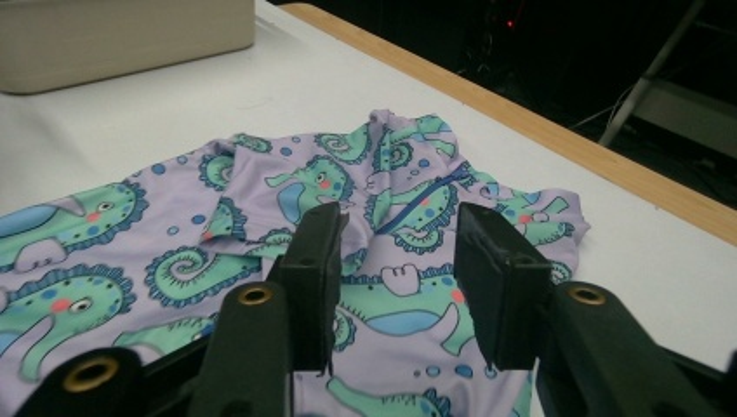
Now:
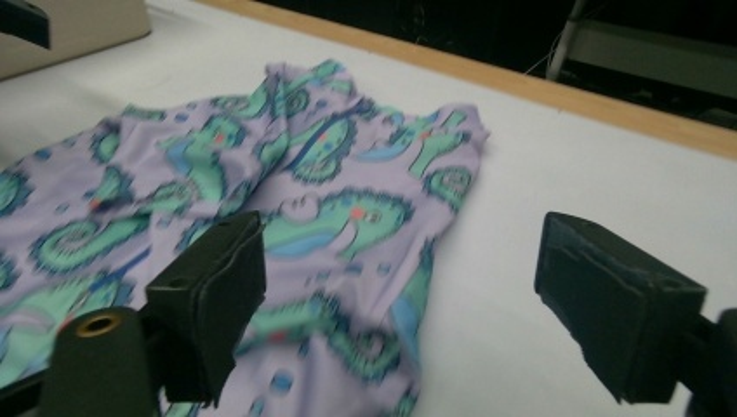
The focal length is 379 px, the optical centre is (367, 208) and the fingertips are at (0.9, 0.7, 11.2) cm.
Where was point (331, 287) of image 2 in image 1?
[442, 388]
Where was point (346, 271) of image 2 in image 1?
[456, 370]
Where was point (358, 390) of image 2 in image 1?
out of view
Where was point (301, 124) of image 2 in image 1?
[404, 182]
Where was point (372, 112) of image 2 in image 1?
[471, 178]
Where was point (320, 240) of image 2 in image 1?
[423, 321]
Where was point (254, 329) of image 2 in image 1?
out of view
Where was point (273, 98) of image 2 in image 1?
[377, 147]
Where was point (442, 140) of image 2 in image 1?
[544, 228]
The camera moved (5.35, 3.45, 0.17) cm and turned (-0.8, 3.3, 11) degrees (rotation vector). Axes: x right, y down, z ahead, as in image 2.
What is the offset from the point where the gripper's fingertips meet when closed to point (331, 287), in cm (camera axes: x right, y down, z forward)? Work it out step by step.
Match in image 1: (442, 388)
Lens distortion: small
Without the rotation = (442, 388) rotated by (0.8, -3.3, -11) degrees = (451, 364)
Parallax in x = 451 - 331 = 120 px
Pixels from centre = 451 - 367 = 84 px
Depth = (focal length × move right - pixels from centre × move ahead) / parallax = (379 × 5.35 - 84 × 0.17) / 120 = (2027.65 - 14.28) / 120 = 2013.37 / 120 = 16.8 cm
Right of the camera = (x - centre x) × depth / focal length = (331 - 367) × 16.8 / 379 = -1.6 cm
Down from the camera = (y - centre y) × depth / focal length = (287 - 208) × 16.8 / 379 = 3.5 cm
Offset = (right, down, depth) - fingertips = (-1.6, 3.5, 16.8) - (0.9, 0.7, 11.2) = (-2.5, 2.8, 5.6) cm
Between the fingers? no
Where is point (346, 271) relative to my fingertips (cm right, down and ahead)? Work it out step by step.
Match in image 1: (456, 370)
Lens distortion: small
Without the rotation = (456, 370) rotated by (0.8, -3.3, -11) degrees = (461, 344)
Parallax in x = 461 - 346 = 115 px
Pixels from centre = 461 - 367 = 94 px
Depth = (focal length × move right - pixels from centre × move ahead) / parallax = (379 × 5.35 - 94 × 0.17) / 115 = (2027.65 - 15.98) / 115 = 2011.67 / 115 = 17.5 cm
Right of the camera = (x - centre x) × depth / focal length = (346 - 367) × 17.5 / 379 = -1.0 cm
Down from the camera = (y - centre y) × depth / focal length = (271 - 208) × 17.5 / 379 = 2.9 cm
Offset = (right, down, depth) - fingertips = (-1.0, 2.9, 17.5) - (0.9, 0.7, 11.2) = (-1.9, 2.2, 6.3) cm
Between the fingers? no
